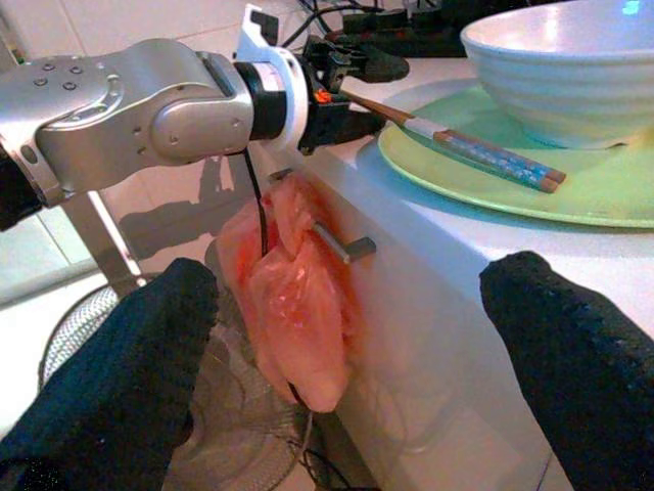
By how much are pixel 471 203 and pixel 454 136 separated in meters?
0.07

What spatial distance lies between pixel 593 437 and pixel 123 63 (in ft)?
0.81

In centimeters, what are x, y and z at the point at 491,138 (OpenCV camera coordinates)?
(11.1, -6.8, 27.7)

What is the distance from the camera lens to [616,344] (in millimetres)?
64

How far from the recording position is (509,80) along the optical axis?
231mm

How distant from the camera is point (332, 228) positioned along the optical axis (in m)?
0.40

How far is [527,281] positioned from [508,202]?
13.6cm

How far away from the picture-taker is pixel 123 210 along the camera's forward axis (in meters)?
0.68

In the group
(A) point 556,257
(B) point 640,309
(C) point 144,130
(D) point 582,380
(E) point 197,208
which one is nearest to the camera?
(D) point 582,380

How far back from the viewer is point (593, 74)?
0.20 meters

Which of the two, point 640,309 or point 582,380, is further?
point 640,309

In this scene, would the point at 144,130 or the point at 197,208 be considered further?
the point at 197,208

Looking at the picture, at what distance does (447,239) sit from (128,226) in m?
0.63

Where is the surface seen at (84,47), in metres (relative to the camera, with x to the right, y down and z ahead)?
(-0.323, -0.257, 0.548)

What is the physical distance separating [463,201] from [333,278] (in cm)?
21.2

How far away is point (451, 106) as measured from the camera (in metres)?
0.32

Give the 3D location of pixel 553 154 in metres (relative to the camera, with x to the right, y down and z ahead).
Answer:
(0.136, -0.051, 0.246)

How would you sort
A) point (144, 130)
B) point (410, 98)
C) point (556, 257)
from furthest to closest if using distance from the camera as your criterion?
point (410, 98), point (144, 130), point (556, 257)

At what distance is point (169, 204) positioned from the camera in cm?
69.6

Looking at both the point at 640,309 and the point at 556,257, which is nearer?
the point at 640,309

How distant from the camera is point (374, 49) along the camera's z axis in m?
0.29

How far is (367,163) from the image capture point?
287mm

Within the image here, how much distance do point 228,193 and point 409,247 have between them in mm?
529
